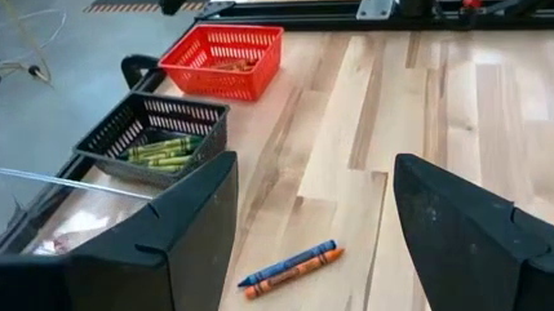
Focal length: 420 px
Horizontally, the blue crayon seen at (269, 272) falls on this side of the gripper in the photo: left
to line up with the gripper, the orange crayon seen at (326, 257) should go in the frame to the left.
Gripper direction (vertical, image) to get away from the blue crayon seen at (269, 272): up.
